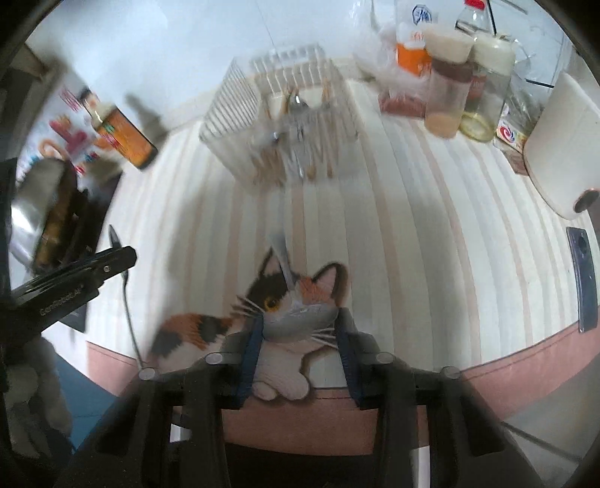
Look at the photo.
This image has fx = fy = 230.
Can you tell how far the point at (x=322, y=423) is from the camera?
7 in from the camera.

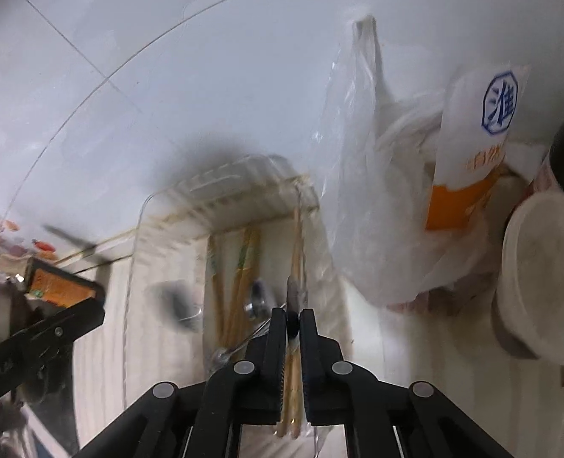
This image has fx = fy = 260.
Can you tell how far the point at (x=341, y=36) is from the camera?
5 in from the camera.

